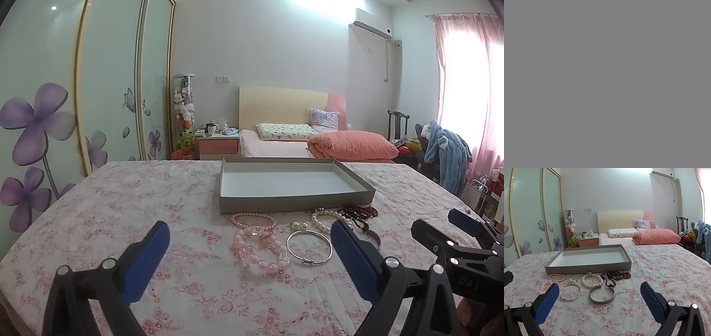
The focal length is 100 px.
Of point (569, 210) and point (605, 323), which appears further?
point (569, 210)

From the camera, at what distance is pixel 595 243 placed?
2.14m

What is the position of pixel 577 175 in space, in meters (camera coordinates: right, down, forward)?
(-0.701, -1.983, 1.851)

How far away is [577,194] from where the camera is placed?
204.0 centimetres

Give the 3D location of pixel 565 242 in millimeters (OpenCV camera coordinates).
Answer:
(-1078, -253, 2321)

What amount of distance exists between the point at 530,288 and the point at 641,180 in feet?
9.63

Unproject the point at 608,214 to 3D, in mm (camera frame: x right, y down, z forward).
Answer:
(27, -886, 2226)

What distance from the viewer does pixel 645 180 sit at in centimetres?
198.1

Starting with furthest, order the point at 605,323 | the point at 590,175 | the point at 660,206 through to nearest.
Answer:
the point at 660,206
the point at 590,175
the point at 605,323

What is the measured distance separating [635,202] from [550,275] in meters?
2.50

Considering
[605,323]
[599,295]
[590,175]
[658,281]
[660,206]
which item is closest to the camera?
[605,323]

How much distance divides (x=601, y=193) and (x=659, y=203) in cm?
161.9

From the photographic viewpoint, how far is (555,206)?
1784 millimetres

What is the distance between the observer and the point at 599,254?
0.49m

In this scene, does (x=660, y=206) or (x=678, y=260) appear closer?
(x=678, y=260)

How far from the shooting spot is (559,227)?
6.594 feet

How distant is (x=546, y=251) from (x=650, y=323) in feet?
5.84

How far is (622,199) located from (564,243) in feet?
5.96

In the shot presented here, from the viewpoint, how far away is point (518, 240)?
2.592ft

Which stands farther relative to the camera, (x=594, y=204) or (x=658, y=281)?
(x=594, y=204)

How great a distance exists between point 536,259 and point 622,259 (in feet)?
1.64

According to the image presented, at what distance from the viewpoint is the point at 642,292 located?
10.1 centimetres

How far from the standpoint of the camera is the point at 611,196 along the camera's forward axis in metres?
2.13
